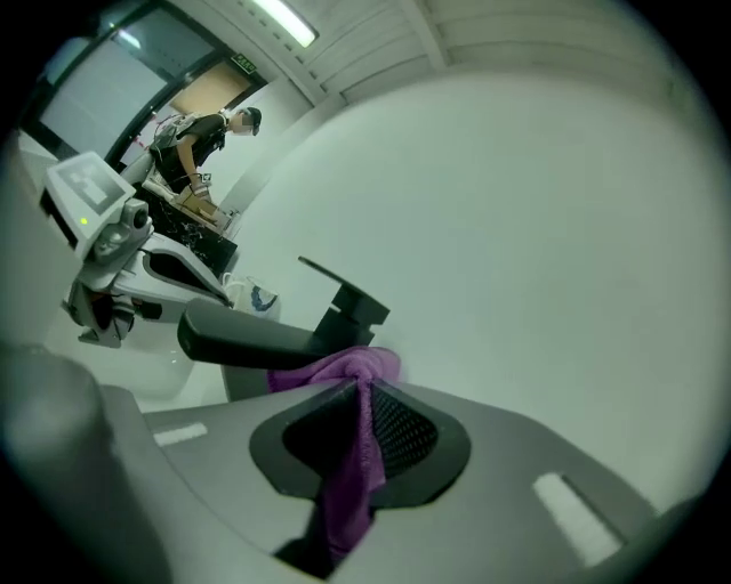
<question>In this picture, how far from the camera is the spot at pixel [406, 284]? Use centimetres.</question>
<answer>21.3</answer>
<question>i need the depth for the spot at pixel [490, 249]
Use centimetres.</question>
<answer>17.2</answer>
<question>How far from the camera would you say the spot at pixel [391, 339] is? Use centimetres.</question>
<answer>19.3</answer>
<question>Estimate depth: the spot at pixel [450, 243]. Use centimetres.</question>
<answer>20.2</answer>
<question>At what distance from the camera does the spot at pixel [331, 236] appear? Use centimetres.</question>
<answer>33.9</answer>
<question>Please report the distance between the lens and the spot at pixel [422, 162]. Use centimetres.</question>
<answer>29.8</answer>
